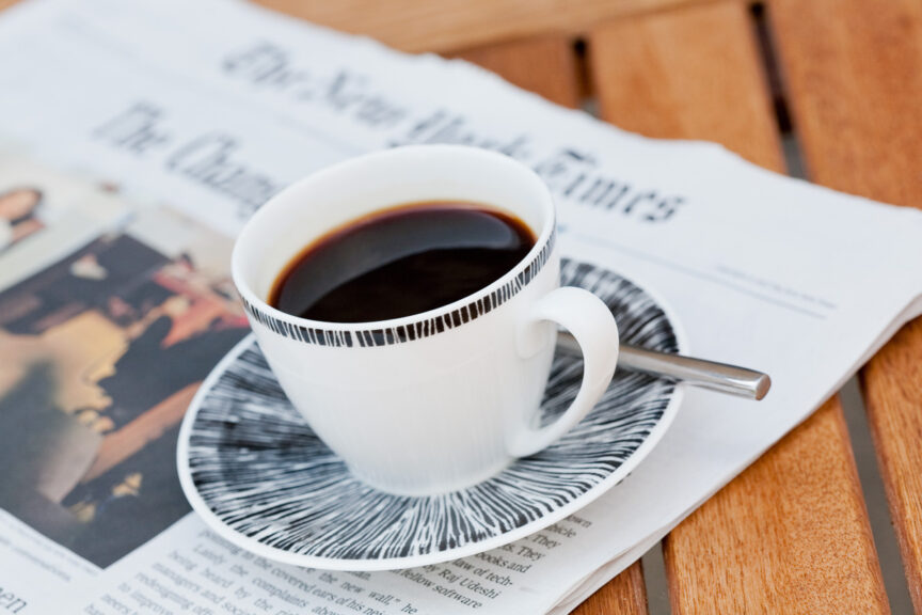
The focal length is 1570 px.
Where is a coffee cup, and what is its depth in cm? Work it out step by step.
Pixel: (427, 357)
Edges: (273, 196), (552, 440)
Size in pixels = √((552 - 273)² + (440 - 196)²) = 371 px
Physical size ≈ 10.0 cm
Distance = focal length × physical size / size in pixels = 1570 × 10.0 / 371 = 42.3 cm
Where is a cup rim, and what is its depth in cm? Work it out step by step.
Pixel: (429, 314)
Edges: (234, 276), (554, 211)
Size in pixels = √((554 - 234)² + (276 - 211)²) = 327 px
Physical size ≈ 8.7 cm
Distance = focal length × physical size / size in pixels = 1570 × 8.7 / 327 = 41.8 cm
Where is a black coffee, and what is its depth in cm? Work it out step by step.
Pixel: (401, 262)
Edges: (269, 296), (529, 232)
Size in pixels = √((529 - 269)² + (296 - 232)²) = 268 px
Physical size ≈ 7.7 cm
Distance = focal length × physical size / size in pixels = 1570 × 7.7 / 268 = 45.1 cm
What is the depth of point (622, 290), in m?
0.481
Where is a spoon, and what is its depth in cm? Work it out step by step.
Pixel: (685, 369)
Edges: (557, 340), (771, 387)
Size in pixels = √((771 - 557)² + (387 - 340)²) = 219 px
Physical size ≈ 6.0 cm
Distance = focal length × physical size / size in pixels = 1570 × 6.0 / 219 = 43.0 cm
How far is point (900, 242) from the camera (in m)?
0.496
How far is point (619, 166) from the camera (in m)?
0.571
